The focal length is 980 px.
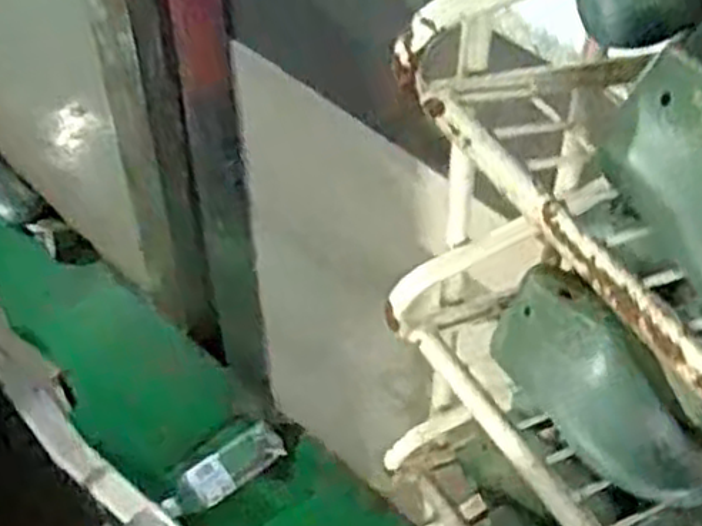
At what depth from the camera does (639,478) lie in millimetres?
613

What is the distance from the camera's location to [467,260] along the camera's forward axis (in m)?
0.659

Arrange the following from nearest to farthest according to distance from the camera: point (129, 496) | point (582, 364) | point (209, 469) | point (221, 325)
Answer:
1. point (582, 364)
2. point (129, 496)
3. point (209, 469)
4. point (221, 325)

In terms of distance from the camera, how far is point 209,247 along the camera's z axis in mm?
1783

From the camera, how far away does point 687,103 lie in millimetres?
457

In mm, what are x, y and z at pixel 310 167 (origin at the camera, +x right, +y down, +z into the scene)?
(-60, -143, 1501)

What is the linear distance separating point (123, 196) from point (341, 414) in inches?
22.98

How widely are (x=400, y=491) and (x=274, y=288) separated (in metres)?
0.415

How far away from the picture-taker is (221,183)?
5.537 feet

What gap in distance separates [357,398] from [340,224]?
0.416m

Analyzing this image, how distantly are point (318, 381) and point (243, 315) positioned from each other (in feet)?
0.612

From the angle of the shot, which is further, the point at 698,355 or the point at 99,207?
the point at 99,207

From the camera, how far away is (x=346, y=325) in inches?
67.80

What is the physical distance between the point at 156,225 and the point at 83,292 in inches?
8.88

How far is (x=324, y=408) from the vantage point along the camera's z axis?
1.862 m

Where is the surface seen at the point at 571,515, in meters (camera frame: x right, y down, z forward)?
(0.138, 0.158, 0.595)

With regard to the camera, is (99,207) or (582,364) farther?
(99,207)

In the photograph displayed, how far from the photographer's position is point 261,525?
5.385 ft

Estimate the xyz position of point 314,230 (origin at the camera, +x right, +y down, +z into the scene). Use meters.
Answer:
(-0.057, -0.051, 1.600)

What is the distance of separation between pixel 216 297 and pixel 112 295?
0.250 metres

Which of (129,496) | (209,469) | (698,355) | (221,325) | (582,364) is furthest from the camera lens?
(221,325)

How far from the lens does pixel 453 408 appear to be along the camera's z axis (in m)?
0.816

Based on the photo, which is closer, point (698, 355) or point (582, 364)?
point (698, 355)
